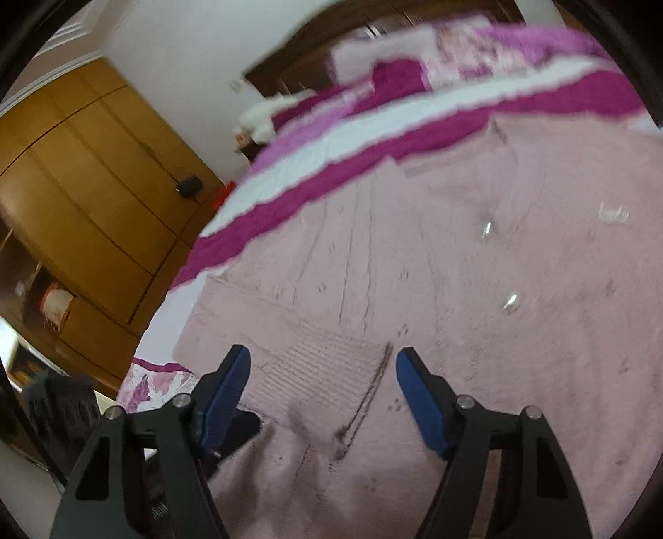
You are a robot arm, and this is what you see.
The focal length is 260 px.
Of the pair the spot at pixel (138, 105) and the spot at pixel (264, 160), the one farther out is the spot at pixel (138, 105).
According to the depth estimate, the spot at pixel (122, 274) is 1332 mm from the camera.
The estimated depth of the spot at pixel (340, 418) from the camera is 137 mm.
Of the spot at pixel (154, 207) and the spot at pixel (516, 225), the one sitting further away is the spot at pixel (154, 207).
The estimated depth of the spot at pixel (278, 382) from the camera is 181 mm.
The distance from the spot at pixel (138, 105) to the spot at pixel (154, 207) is 1086 mm.
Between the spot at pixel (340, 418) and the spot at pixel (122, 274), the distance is 1809 mm.
